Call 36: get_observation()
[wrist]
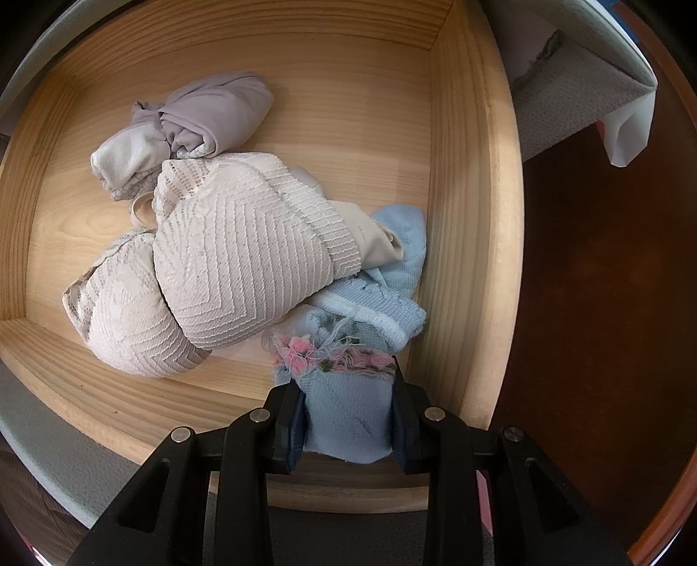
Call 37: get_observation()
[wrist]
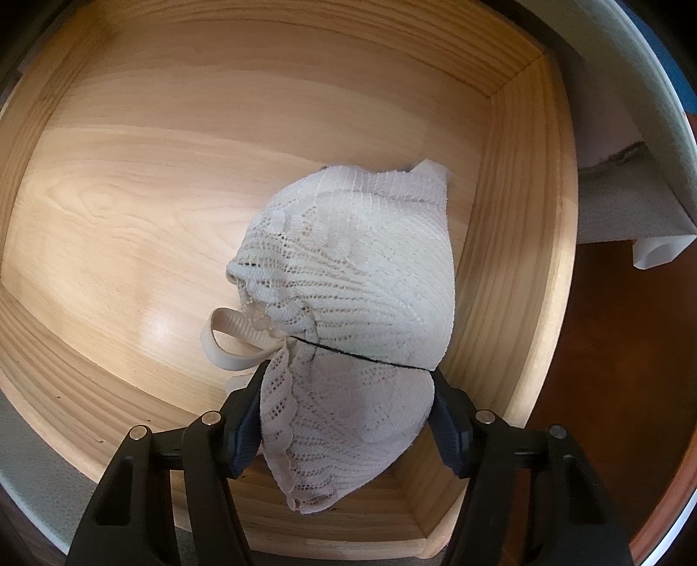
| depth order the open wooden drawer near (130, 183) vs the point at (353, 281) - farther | the open wooden drawer near (130, 183) |
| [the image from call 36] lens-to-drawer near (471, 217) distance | 110 mm |
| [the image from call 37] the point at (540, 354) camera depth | 80 mm |
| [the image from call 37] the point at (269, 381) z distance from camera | 80 mm |
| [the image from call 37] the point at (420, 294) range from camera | 83 mm |
